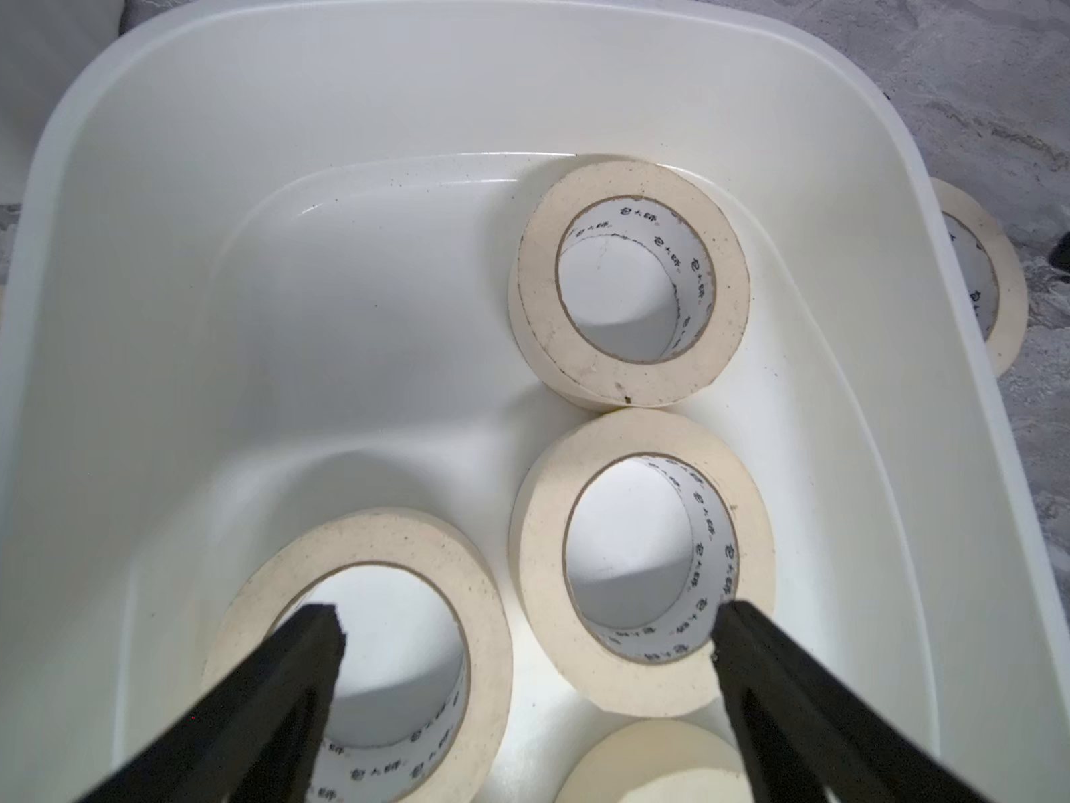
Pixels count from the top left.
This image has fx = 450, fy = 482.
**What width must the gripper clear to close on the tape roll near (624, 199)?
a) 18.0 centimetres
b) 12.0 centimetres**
b)

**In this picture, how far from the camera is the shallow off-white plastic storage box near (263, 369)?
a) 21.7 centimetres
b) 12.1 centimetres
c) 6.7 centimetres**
a)

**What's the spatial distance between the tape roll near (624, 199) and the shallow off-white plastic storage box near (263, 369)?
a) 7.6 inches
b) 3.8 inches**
a)

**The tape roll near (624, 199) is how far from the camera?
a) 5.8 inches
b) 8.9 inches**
b)

